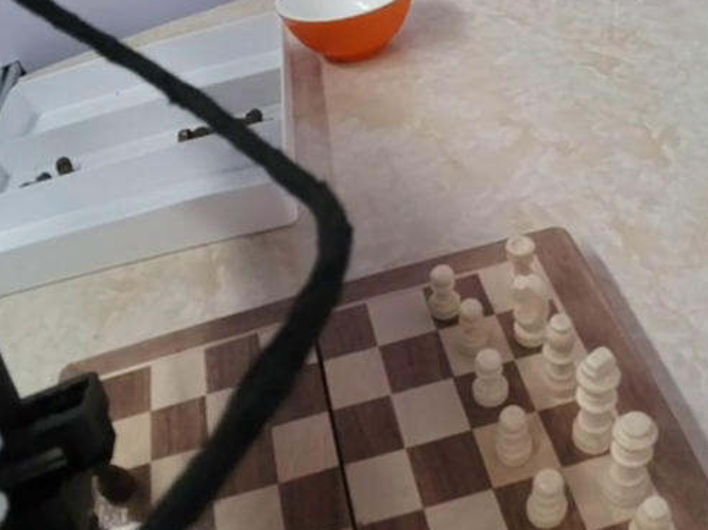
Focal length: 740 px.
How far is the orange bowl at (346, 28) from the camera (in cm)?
60.7
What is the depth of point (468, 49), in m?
0.591
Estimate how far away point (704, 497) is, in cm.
28.0
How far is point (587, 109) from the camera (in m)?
0.508
